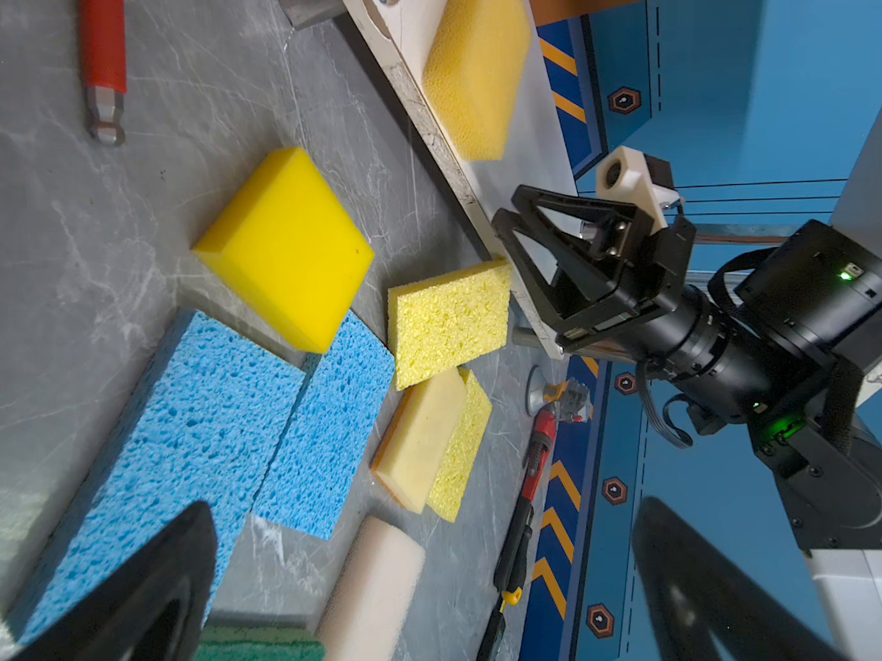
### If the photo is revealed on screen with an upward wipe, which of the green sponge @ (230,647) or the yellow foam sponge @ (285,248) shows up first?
the green sponge

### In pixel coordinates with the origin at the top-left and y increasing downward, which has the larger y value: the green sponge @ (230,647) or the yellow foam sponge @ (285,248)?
the green sponge

